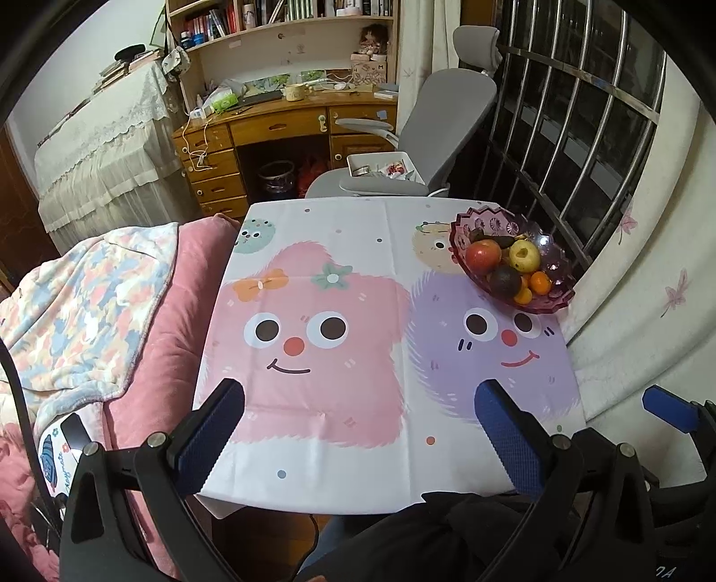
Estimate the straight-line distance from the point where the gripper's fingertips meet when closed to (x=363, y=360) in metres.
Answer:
0.289

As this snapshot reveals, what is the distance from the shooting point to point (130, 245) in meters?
0.751

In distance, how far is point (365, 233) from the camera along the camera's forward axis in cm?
57.0

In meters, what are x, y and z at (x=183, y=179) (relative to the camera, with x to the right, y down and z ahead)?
(-1.029, -0.740, 1.279)

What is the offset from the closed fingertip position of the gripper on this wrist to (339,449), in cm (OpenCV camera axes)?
(-2.2, 16.5, 20.9)

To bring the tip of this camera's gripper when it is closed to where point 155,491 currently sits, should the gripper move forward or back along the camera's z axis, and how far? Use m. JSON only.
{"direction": "back", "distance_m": 0.085}

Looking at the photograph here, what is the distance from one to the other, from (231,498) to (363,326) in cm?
34.4

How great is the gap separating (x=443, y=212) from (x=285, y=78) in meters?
1.475

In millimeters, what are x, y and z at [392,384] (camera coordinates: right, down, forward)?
(53, 119, 391)

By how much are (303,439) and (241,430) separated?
95 millimetres

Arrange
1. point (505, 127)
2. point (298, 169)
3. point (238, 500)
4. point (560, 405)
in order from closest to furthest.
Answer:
point (238, 500)
point (560, 405)
point (505, 127)
point (298, 169)

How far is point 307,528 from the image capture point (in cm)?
77.0

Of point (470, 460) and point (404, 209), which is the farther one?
point (404, 209)

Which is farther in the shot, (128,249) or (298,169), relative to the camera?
(298,169)

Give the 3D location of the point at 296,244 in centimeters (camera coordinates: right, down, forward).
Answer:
(-12.4, -12.4, 55.8)

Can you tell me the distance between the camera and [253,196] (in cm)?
146.9

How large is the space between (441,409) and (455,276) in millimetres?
257

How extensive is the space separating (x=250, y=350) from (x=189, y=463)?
0.379 m

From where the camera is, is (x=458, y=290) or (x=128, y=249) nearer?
(x=458, y=290)

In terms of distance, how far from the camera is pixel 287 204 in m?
0.640

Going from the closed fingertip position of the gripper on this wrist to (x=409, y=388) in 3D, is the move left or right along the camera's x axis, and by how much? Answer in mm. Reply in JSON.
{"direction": "right", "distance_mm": 78}

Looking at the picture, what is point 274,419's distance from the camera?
1.189 ft

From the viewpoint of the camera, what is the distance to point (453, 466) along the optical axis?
0.318 meters

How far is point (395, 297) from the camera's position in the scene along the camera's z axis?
1.569 feet

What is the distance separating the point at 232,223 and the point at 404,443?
89.4 centimetres

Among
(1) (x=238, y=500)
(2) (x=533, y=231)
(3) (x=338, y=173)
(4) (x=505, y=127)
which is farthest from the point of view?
(3) (x=338, y=173)

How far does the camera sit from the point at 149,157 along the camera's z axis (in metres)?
0.980
